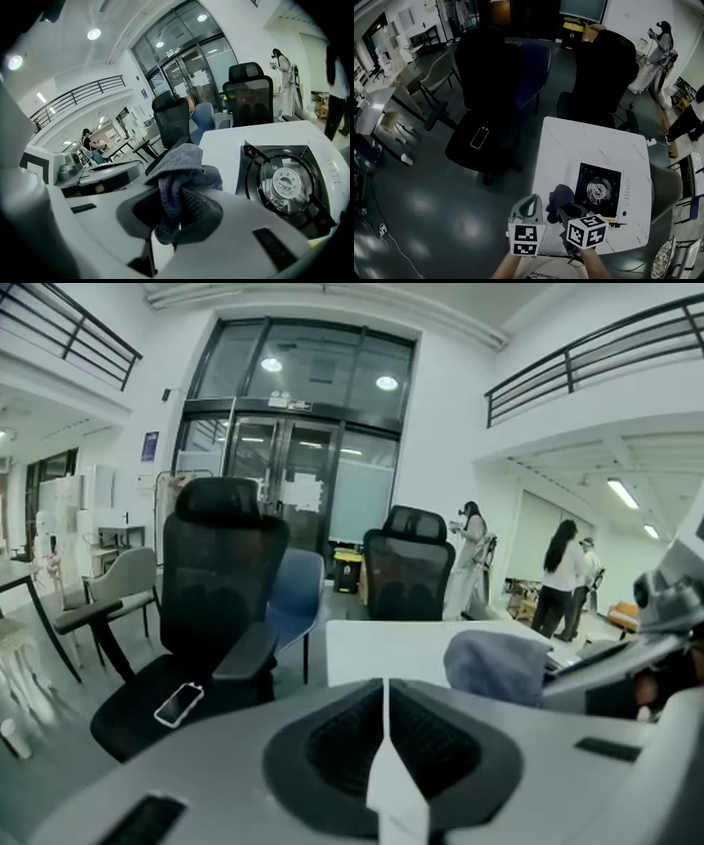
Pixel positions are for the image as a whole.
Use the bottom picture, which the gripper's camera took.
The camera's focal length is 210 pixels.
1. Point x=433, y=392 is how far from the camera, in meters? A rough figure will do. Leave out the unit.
2.7
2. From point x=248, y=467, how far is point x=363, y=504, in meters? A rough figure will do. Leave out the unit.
1.8
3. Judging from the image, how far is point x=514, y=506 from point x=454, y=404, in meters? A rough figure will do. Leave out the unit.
2.1
